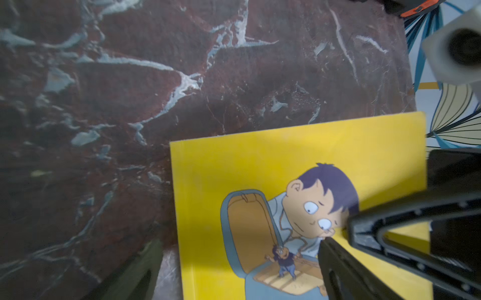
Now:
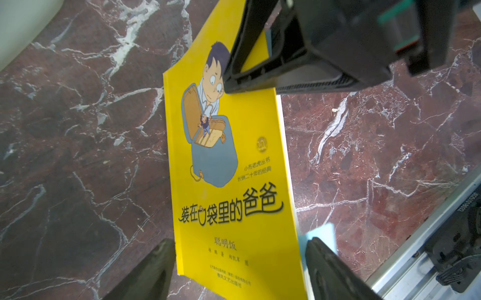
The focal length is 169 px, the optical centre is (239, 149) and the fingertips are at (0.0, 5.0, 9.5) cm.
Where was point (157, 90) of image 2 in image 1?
[182, 76]
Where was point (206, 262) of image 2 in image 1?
out of view
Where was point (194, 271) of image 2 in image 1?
out of view
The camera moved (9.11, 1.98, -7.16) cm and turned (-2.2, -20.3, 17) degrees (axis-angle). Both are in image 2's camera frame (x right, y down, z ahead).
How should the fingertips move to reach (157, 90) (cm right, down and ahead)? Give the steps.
In image 1: (182, 76)
Lens distortion: small
With the camera's turn undone = (182, 76) rotated by (2.2, 20.3, -17) degrees = (224, 84)
Parallax in x = 224 - 157 = 67 px
Pixels from centre = 224 - 239 = -15 px
Depth = (focal length * move right - pixels from centre * move ahead) / parallax = (169 * 9.11 - (-15) * (-7.16)) / 67 = (1539.59 - 107.4) / 67 = 1432.19 / 67 = 21.4 cm
Right of the camera ≈ -10.5 cm
Down from the camera ≈ -7.1 cm
From the fingertips = (right, down, depth) - fingertips = (-10.5, -7.1, 21.4) - (0.0, 5.0, 9.5) = (-10.5, -12.1, 11.9) cm
Between the fingers? no
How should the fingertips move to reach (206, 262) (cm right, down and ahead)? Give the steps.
In image 1: out of view, so can't triangulate
Estimated depth ≈ 14.4 cm
Right of the camera ≈ -2.9 cm
Down from the camera ≈ 9.1 cm
From the fingertips = (right, down, depth) - fingertips = (-2.9, 9.1, 14.4) - (0.0, 5.0, 9.5) = (-2.9, 4.1, 4.9) cm
Between the fingers? no
